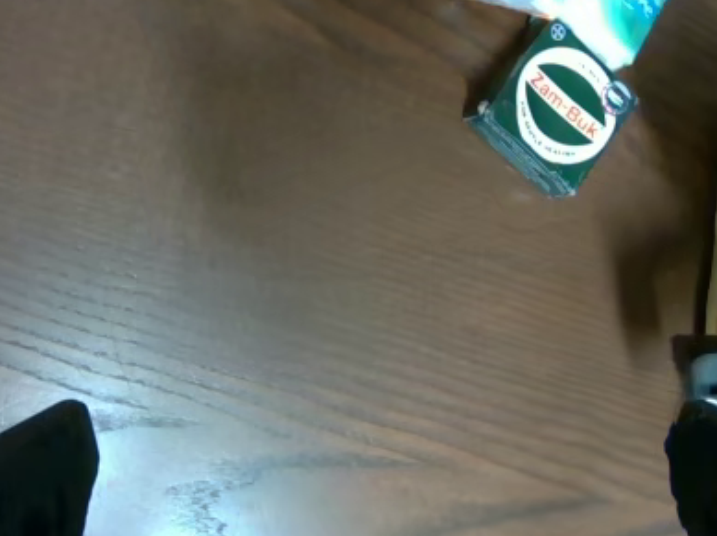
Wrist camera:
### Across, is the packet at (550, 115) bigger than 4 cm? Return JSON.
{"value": true}

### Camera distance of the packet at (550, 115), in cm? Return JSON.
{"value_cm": 28.4}

